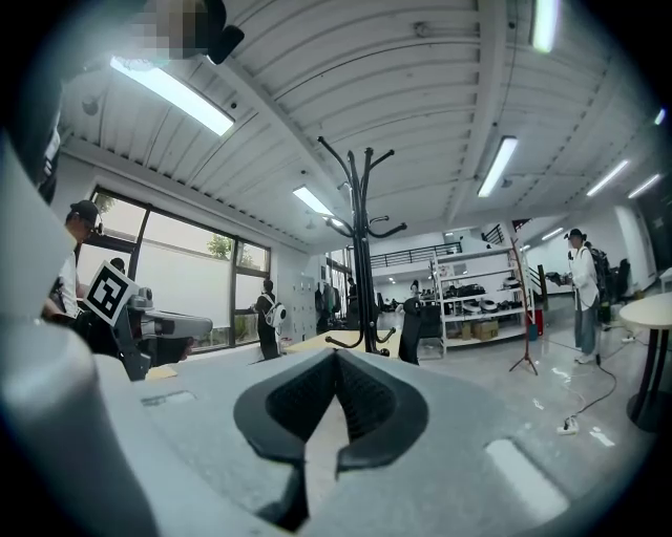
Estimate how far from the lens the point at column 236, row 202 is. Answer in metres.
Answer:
~2.32 m
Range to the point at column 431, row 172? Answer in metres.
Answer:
~1.92 m
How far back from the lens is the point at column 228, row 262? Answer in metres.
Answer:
~2.72 m
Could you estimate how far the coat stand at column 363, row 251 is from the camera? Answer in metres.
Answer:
~0.45 m
